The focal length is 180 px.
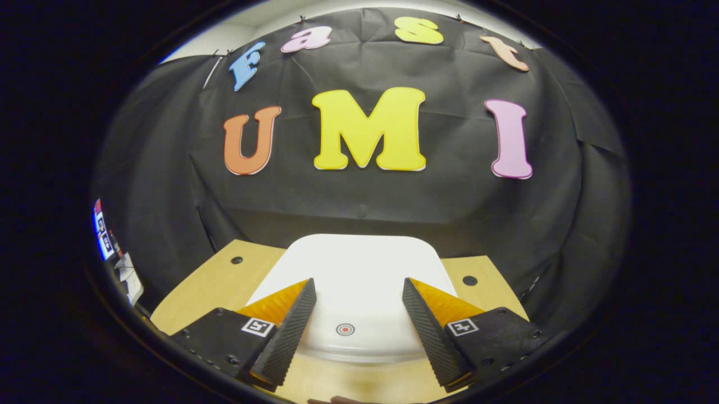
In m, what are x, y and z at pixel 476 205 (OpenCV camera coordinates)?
(0.366, -0.008, 0.495)

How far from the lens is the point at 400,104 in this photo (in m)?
0.445

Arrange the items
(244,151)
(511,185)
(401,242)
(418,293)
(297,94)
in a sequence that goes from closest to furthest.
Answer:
(418,293) → (401,242) → (511,185) → (297,94) → (244,151)

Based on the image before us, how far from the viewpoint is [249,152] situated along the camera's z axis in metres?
0.572

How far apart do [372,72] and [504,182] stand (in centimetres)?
58.4

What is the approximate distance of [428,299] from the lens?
110 mm

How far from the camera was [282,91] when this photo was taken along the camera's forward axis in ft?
1.593

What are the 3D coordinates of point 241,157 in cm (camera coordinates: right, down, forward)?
(-49.2, -23.2, 58.1)

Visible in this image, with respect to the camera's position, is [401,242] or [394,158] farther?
[394,158]

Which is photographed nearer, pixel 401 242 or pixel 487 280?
pixel 401 242

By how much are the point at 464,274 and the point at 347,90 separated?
2.615 ft

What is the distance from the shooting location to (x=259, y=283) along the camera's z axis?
1.578 ft

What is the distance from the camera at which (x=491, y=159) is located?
1.393 ft

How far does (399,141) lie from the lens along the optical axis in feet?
1.605

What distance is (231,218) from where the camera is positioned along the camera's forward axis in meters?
0.688

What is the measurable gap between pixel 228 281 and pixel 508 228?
1037mm

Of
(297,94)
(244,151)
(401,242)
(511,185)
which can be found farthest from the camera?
(244,151)

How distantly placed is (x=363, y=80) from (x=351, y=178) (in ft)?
1.237

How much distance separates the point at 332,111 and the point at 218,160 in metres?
0.569

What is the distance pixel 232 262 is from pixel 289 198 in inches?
15.94

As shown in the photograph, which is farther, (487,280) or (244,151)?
(244,151)

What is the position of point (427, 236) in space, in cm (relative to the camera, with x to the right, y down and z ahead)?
(22.1, 11.1, 57.6)

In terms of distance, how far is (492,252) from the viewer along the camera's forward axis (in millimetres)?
554
